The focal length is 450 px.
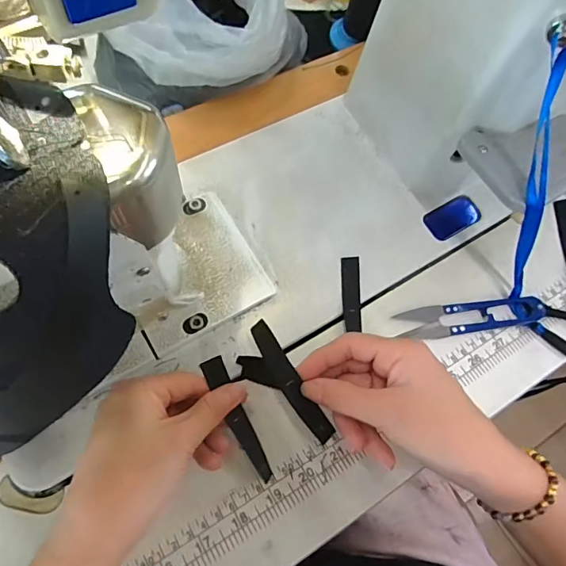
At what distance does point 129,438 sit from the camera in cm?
22.9

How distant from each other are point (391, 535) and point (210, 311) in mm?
308

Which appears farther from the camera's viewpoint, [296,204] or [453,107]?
[296,204]

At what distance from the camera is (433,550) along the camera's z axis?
437 mm

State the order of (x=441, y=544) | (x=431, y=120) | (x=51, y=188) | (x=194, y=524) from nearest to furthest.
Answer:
(x=51, y=188), (x=194, y=524), (x=431, y=120), (x=441, y=544)

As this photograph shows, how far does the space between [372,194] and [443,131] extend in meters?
0.081

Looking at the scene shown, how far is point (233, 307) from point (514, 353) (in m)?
0.219

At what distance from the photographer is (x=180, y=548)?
0.905 ft

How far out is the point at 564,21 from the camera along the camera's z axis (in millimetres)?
228

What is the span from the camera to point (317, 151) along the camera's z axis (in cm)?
39.4

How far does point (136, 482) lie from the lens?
0.220 meters

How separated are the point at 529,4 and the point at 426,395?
0.703ft

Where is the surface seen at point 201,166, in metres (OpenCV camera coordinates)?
(-0.068, -0.097, 0.374)

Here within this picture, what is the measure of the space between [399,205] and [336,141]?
82 mm

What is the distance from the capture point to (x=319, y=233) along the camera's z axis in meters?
0.369

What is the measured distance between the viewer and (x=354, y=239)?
371 mm

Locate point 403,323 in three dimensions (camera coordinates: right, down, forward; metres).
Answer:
(0.093, 0.031, 0.346)

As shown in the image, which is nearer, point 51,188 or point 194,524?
point 51,188

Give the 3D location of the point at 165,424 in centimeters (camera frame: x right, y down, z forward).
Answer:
(-6.4, 7.7, 24.2)

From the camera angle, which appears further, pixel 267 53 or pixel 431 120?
pixel 267 53

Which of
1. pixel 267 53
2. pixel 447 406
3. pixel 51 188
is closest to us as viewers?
pixel 51 188

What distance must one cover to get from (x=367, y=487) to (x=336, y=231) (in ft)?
0.638

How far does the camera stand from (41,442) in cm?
29.6
